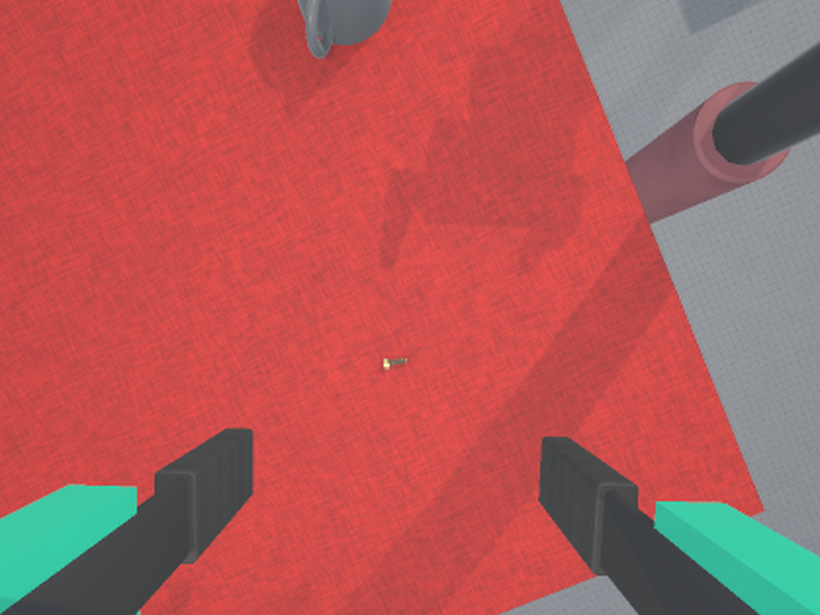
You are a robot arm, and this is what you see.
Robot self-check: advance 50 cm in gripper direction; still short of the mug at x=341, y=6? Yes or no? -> No
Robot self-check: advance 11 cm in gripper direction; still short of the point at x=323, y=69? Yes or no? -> Yes
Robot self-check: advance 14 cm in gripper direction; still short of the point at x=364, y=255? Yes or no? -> Yes
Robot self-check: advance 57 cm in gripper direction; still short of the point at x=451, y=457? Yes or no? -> No
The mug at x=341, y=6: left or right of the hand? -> The answer is left.
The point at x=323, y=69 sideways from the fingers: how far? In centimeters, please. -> Just about 7.4 cm to the left.
